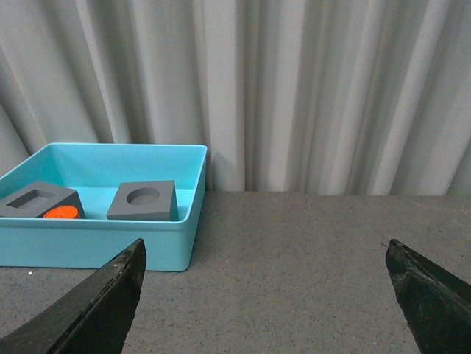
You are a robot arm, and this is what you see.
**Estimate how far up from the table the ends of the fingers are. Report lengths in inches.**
10.5 inches

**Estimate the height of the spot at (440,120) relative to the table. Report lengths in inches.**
6.2 inches

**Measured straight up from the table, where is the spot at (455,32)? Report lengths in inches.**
12.0 inches

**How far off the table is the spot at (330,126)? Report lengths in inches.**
5.4 inches

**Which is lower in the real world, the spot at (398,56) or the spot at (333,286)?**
the spot at (333,286)

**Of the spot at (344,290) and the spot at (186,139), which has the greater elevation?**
the spot at (186,139)

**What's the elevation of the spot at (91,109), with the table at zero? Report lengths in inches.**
6.4 inches

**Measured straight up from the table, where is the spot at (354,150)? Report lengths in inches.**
3.7 inches

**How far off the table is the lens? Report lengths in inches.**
13.3 inches

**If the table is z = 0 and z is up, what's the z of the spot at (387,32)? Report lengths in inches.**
12.0 inches

